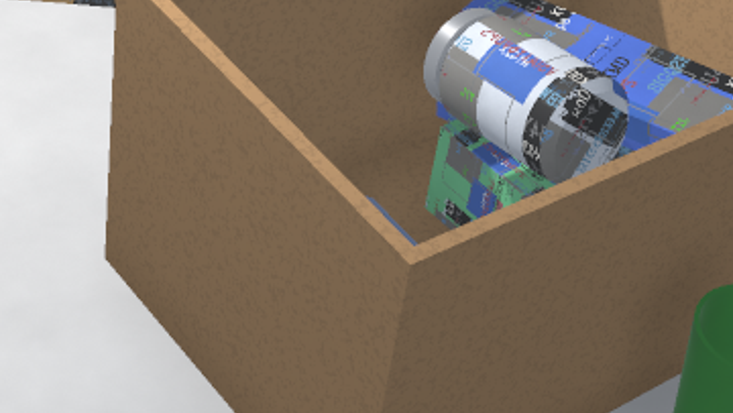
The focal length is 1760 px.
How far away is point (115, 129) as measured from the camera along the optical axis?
1026mm

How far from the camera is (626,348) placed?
1.01 metres

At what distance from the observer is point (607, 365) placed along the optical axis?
1014mm

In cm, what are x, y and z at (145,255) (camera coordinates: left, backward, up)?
(12.9, -105.0, -2.9)

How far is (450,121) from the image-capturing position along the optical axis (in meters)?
1.13

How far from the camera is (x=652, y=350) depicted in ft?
3.41

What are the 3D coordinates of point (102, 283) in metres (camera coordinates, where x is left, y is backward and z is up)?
(0.159, -1.085, -0.047)

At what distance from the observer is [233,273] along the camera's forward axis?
965 millimetres

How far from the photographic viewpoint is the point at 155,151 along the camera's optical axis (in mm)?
992

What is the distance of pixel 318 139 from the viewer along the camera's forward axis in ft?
3.75

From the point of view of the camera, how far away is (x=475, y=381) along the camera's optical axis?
3.032ft

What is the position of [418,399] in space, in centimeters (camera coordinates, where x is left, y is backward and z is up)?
(-2.7, -89.8, -9.8)
